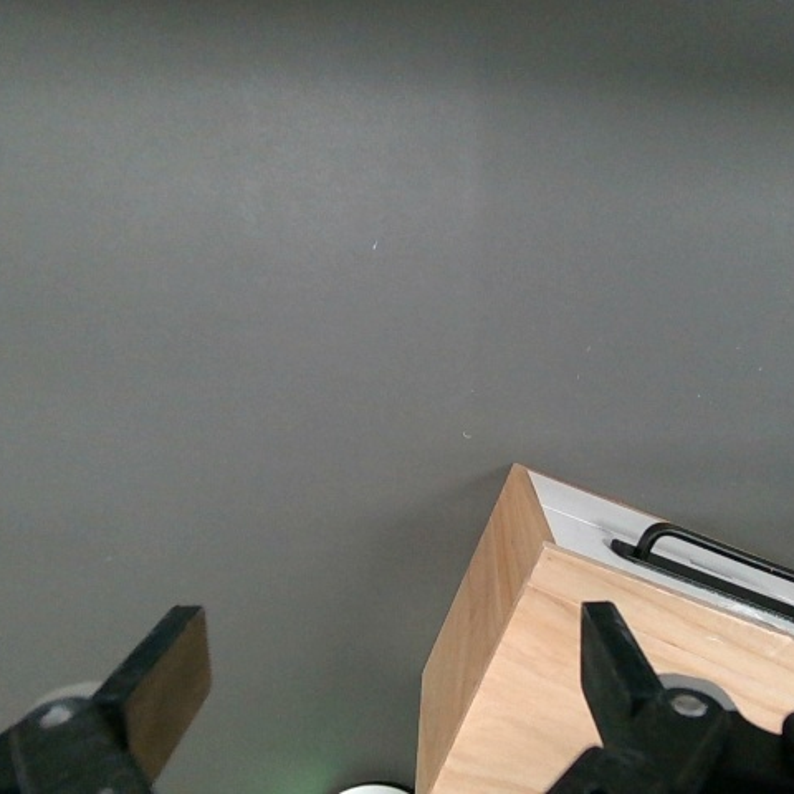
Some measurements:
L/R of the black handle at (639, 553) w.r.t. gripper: right
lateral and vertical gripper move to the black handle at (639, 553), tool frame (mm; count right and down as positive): 166, 82
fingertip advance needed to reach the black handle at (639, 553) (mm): 325
